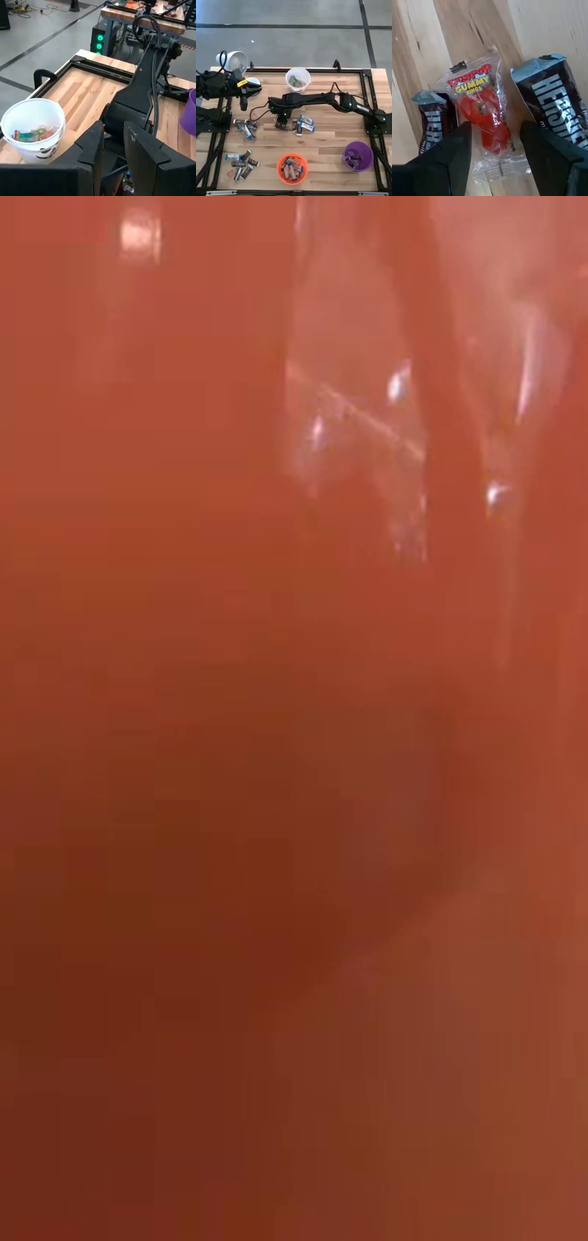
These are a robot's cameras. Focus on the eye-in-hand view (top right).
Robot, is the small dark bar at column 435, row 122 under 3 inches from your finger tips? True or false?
true
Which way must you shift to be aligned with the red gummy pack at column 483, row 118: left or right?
left
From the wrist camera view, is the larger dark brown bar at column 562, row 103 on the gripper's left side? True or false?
false
